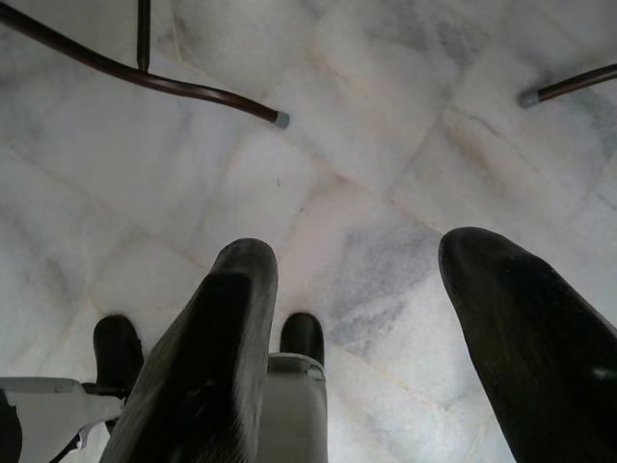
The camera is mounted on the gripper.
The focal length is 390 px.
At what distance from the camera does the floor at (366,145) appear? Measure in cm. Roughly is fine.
68 cm

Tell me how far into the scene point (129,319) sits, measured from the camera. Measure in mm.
657 mm

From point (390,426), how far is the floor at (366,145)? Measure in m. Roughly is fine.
0.47 m

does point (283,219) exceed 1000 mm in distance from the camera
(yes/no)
No

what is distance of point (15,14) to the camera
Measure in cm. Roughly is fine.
44 cm

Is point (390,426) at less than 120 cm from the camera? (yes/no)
Yes

